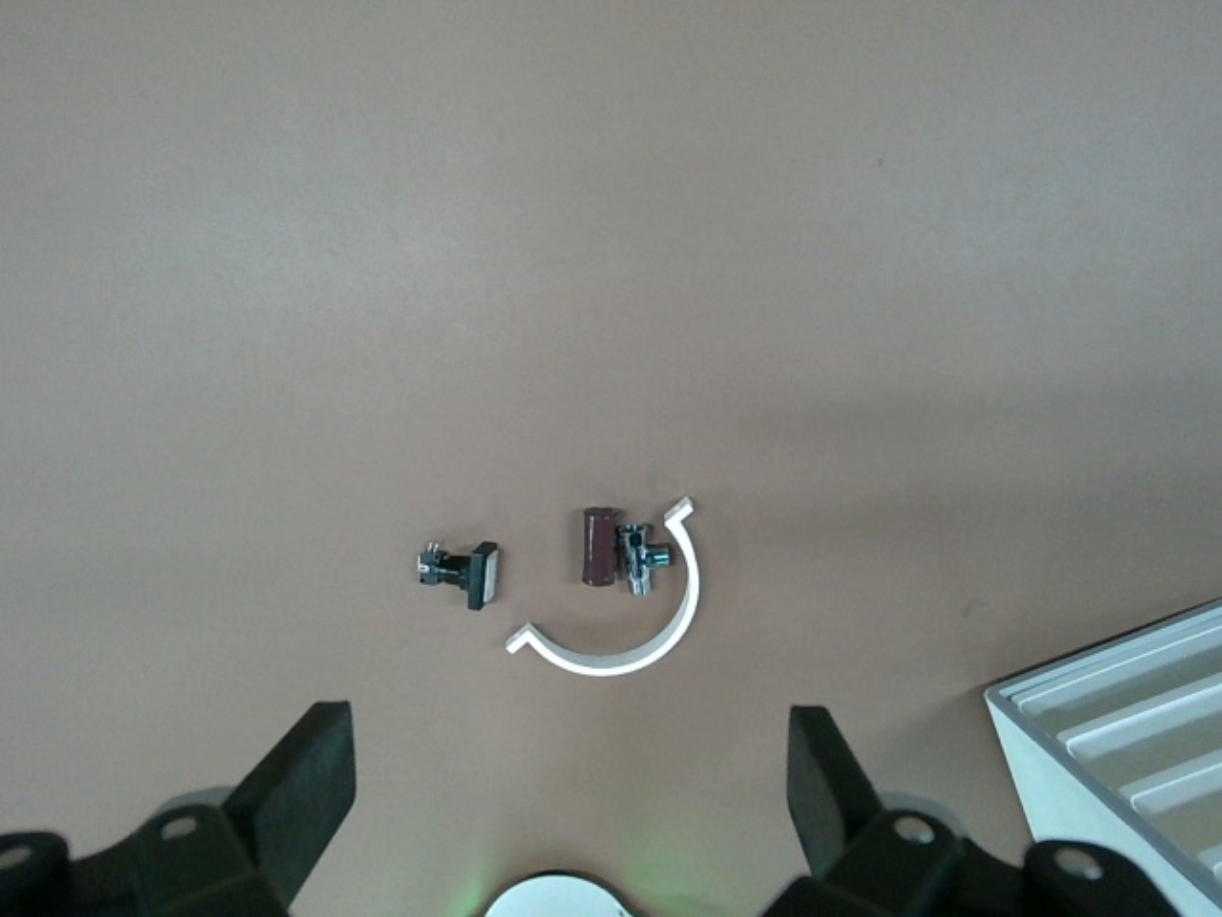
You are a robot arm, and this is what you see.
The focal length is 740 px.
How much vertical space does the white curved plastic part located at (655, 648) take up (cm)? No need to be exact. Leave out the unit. 2
